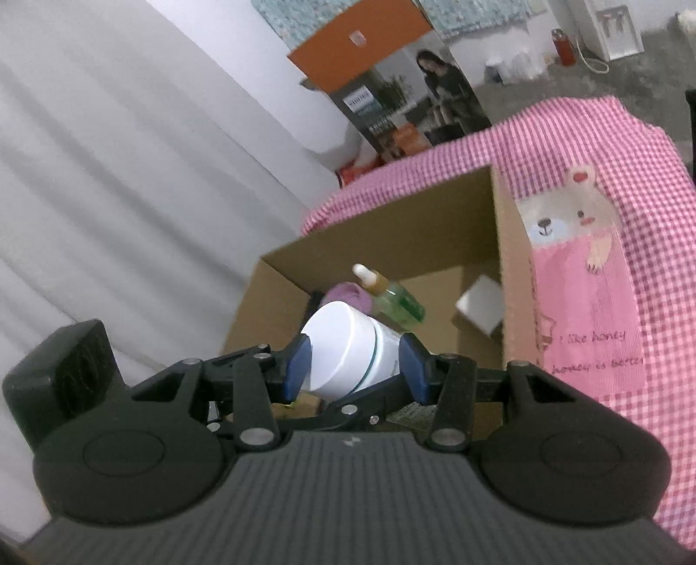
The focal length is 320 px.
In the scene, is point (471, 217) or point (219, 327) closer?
point (471, 217)

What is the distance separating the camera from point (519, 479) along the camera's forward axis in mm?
42

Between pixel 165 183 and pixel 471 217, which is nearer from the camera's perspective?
pixel 471 217

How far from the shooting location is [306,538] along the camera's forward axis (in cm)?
3.4

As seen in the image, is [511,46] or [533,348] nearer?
[533,348]

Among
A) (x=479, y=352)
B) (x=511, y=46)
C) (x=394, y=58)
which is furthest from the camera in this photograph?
(x=511, y=46)

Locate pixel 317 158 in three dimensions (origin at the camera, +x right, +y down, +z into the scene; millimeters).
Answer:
(-174, -541, 1530)

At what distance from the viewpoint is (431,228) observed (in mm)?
320

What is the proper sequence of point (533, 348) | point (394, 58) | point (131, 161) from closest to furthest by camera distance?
point (533, 348) → point (394, 58) → point (131, 161)

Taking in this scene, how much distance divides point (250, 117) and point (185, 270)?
75.6cm

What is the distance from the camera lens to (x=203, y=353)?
1.21m

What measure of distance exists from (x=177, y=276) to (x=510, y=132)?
1.25 metres

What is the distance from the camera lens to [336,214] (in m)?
0.57

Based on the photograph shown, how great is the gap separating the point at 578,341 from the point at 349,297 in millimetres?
286

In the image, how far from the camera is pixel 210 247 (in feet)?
4.32

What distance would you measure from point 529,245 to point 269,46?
1752 mm

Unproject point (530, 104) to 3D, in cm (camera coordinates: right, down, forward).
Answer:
(76.9, -71.4, 113.8)

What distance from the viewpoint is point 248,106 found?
1310 millimetres

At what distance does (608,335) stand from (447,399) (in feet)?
0.77

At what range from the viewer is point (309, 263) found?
1.359ft

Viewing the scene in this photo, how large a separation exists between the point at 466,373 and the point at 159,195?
1.39 m

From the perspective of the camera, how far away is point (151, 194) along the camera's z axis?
1.13 meters

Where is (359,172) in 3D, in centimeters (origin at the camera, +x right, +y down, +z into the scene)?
(3.0, -44.1, 145.5)
